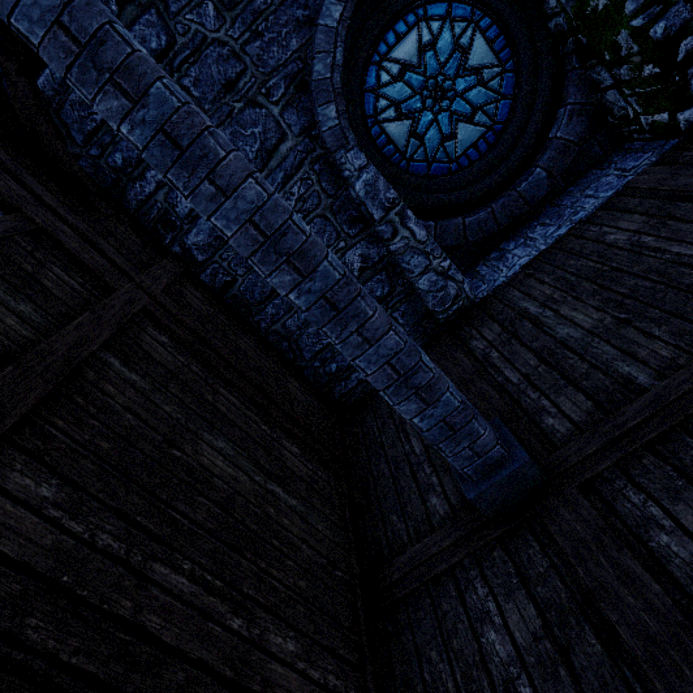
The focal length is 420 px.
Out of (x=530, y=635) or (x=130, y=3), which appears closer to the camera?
(x=530, y=635)

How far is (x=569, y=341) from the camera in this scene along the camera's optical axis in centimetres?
407

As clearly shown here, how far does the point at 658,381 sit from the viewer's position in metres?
3.21

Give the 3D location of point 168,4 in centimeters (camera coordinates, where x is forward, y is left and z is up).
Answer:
(398, 178, 342)

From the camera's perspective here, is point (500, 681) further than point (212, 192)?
Yes

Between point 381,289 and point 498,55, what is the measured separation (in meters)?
3.41

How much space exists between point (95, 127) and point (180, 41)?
4.23 ft

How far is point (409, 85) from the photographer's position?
5.50 meters

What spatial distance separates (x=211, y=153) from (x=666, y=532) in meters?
3.31

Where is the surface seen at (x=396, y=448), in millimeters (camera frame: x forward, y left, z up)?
(4700, -540, -1130)

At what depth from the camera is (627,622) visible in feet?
7.76

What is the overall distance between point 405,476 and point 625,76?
517cm

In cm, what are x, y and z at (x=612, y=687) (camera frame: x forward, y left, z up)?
(225, -134, -173)

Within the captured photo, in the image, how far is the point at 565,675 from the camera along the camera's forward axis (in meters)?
2.40

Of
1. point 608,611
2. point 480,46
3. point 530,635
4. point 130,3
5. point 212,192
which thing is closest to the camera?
point 212,192

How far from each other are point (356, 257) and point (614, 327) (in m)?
2.79

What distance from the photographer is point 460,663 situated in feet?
9.15

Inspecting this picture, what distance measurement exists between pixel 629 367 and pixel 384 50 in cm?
472

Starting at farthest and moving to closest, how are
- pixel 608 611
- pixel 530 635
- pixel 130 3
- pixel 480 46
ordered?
1. pixel 480 46
2. pixel 130 3
3. pixel 530 635
4. pixel 608 611

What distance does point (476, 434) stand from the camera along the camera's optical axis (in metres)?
3.02

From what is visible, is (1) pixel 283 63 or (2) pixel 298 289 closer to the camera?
(2) pixel 298 289

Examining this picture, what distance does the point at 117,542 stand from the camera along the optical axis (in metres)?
2.00

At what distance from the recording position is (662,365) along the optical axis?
10.8 ft
